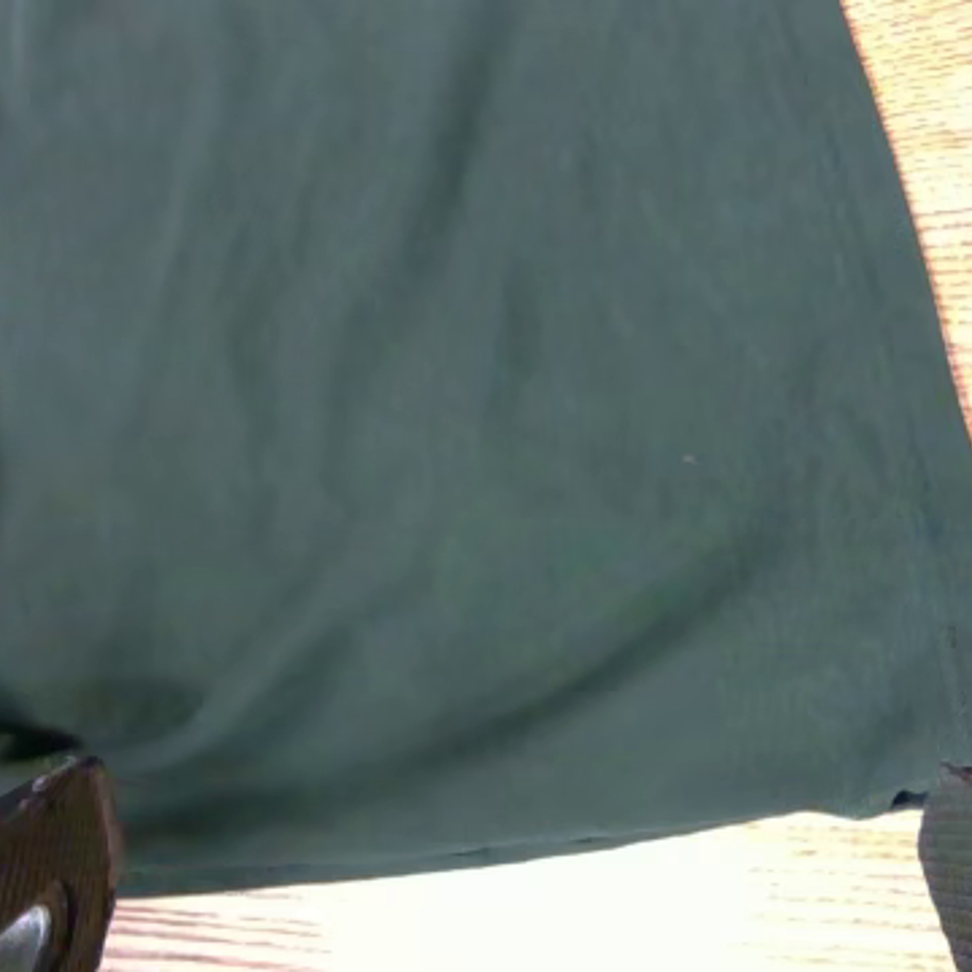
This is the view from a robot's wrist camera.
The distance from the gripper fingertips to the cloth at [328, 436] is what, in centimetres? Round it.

Distance is 20 cm.

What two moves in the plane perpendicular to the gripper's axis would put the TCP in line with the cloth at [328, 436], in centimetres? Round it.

It's 7 cm to the left and 3 cm down.

